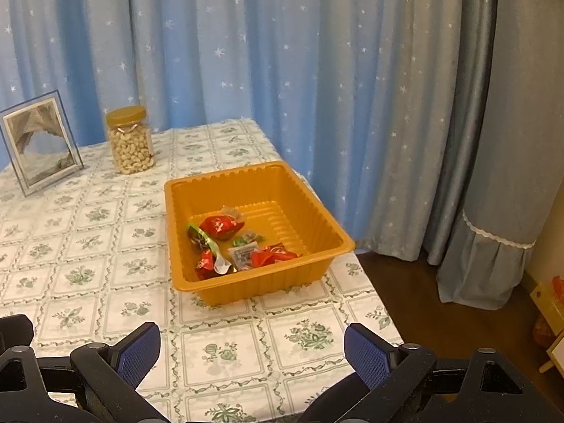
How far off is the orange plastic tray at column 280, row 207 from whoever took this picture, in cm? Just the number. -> 59
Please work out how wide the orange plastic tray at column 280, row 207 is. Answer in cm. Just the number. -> 21
